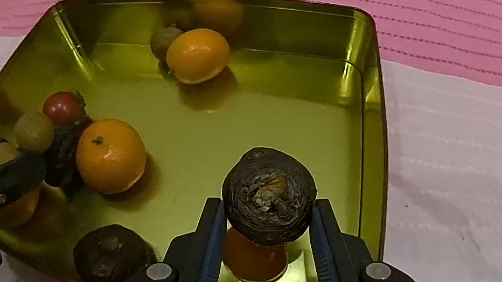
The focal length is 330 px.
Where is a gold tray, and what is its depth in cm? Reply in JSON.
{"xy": [300, 87], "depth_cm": 21.5}
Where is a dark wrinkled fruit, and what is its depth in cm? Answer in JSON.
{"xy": [270, 191], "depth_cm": 11.1}
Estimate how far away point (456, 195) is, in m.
0.170
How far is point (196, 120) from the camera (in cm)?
20.4
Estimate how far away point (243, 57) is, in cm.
23.1
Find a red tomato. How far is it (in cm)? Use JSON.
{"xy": [63, 106], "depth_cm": 18.2}
